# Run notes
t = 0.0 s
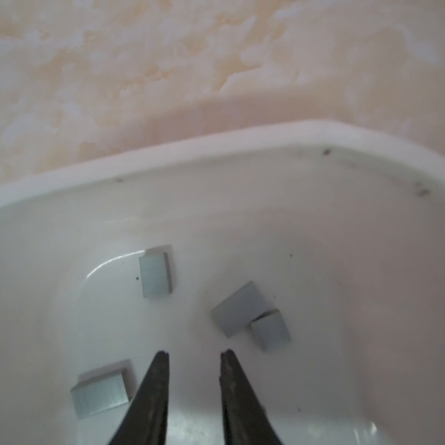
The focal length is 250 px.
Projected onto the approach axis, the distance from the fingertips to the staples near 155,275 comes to 3.3 centimeters.
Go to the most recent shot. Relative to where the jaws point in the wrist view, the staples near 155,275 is 1.4 centimeters up.
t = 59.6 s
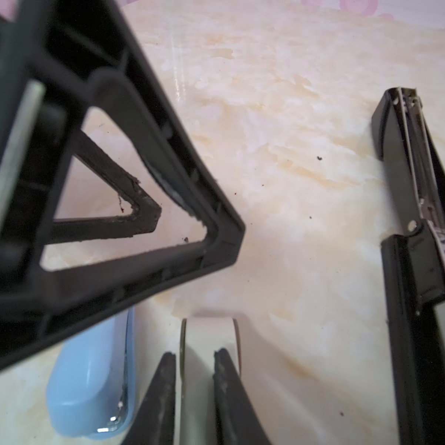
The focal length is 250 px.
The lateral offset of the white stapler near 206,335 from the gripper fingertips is 0.7 centimeters right.
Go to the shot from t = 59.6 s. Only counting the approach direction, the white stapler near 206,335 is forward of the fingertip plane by 1.2 centimeters.
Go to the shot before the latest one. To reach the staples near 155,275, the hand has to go left.
